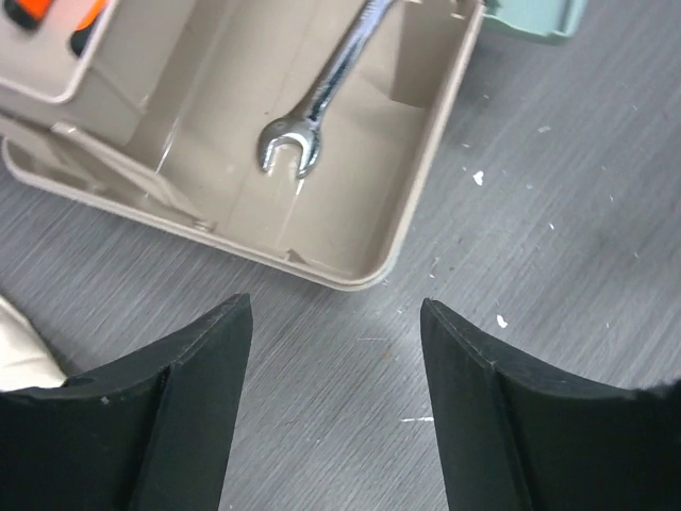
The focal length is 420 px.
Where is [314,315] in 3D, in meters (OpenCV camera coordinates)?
(-0.019, 0.042, 0.299)

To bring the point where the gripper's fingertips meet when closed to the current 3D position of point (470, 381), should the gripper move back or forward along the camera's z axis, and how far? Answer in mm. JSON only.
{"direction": "back", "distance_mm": 57}

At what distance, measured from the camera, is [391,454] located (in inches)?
10.98

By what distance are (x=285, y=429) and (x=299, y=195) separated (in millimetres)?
167

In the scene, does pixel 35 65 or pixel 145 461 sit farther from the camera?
pixel 35 65

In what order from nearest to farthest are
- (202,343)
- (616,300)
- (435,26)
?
(202,343), (435,26), (616,300)

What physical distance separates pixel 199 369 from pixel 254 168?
9.62 inches

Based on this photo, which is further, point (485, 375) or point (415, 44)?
point (415, 44)

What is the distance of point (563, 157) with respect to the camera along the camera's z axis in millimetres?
311

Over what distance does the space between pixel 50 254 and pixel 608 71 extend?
1.496ft

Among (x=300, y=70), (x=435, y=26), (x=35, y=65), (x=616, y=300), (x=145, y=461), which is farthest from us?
(x=300, y=70)

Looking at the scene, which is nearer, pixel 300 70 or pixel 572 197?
pixel 572 197

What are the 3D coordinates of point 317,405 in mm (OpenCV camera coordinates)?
(-16, 102, 288)

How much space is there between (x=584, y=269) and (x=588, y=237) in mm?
24

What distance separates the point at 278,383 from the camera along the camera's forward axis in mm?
292

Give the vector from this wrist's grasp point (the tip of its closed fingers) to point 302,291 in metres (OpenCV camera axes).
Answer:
(-0.025, 0.008, 0.154)

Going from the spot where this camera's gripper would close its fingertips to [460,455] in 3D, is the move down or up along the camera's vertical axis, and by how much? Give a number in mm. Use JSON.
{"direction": "down", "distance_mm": 31}

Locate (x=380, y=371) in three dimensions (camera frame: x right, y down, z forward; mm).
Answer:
(28, 79, 290)

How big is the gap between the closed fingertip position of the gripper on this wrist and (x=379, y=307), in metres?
0.153

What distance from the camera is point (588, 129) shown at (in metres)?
0.314

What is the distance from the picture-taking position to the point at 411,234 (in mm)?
306

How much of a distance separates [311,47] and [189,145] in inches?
4.92

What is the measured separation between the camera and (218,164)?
0.320m

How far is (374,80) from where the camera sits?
1.072 feet

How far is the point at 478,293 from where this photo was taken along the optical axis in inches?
11.64

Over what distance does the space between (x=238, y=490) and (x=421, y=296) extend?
0.598 feet

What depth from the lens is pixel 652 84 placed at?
0.318m
